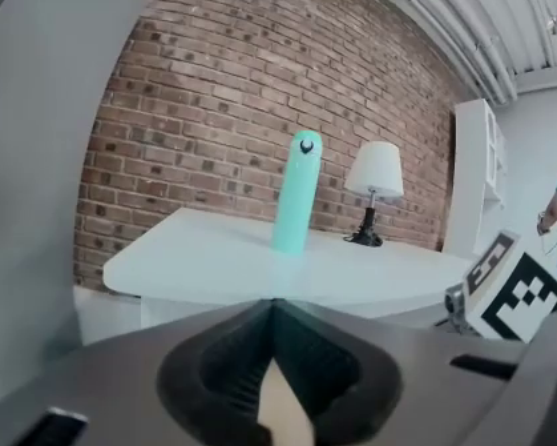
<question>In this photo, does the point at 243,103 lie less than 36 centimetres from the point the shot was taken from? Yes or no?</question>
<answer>No.</answer>
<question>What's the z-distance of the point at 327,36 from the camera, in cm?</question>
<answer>76.7 centimetres.</answer>
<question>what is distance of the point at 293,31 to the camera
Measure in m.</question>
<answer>0.699 metres.</answer>
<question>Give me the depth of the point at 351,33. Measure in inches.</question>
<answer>32.0 inches.</answer>
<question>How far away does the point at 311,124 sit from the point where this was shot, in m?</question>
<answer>0.813 metres.</answer>
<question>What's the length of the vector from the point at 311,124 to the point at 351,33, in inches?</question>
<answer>26.6 inches.</answer>
